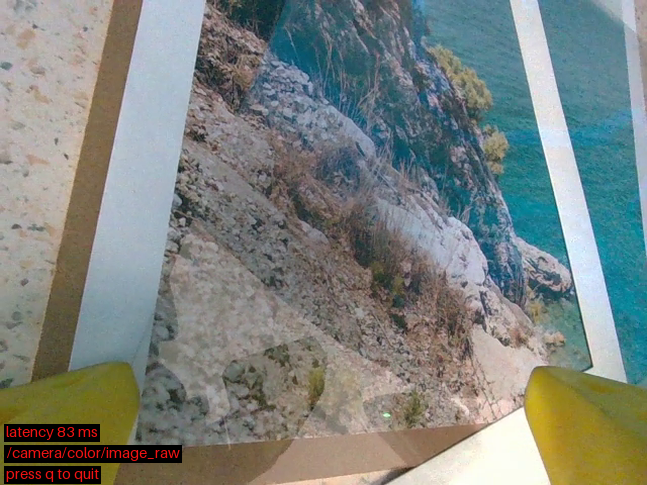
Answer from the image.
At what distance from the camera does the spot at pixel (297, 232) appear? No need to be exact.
123 millimeters.
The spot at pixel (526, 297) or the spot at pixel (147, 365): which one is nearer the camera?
The spot at pixel (147, 365).
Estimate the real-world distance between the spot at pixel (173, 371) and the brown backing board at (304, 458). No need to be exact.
47 millimeters.
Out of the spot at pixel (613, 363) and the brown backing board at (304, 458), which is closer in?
The brown backing board at (304, 458).
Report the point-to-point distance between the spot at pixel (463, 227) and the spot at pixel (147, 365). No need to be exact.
126 millimeters.
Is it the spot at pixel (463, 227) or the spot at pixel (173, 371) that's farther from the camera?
The spot at pixel (463, 227).
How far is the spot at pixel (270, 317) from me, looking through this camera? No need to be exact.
115 millimeters.
